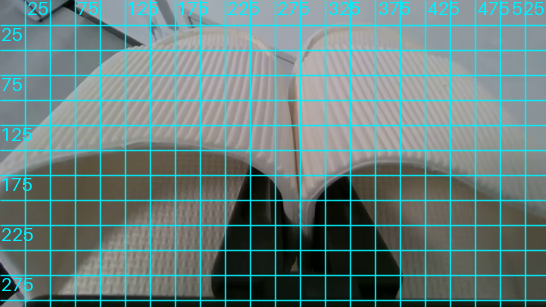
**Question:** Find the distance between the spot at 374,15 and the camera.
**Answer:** Approx. 0.399 metres.

